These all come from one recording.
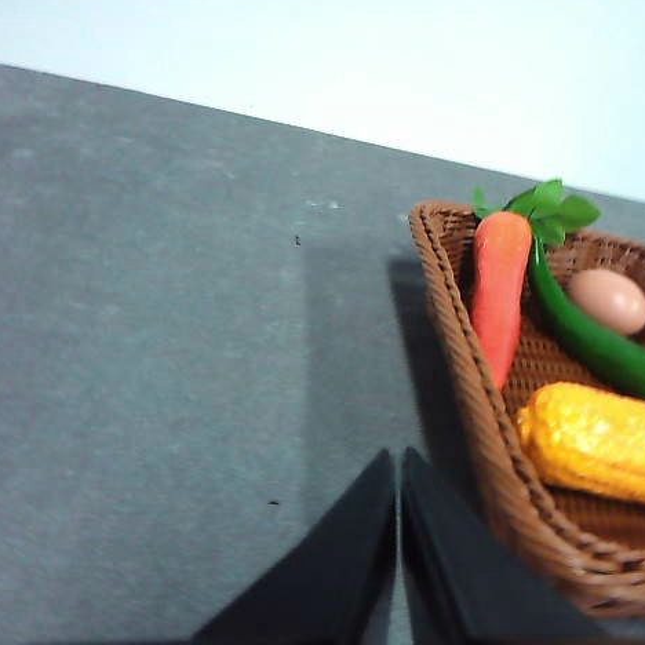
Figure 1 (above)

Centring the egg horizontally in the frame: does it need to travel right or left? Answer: Left
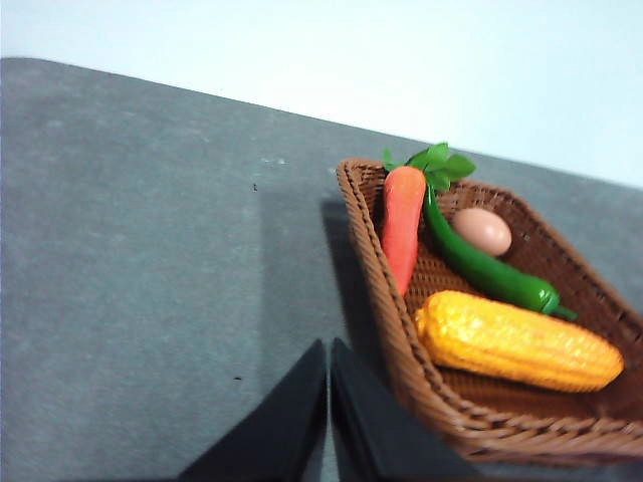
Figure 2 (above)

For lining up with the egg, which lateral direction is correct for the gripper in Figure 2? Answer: Right
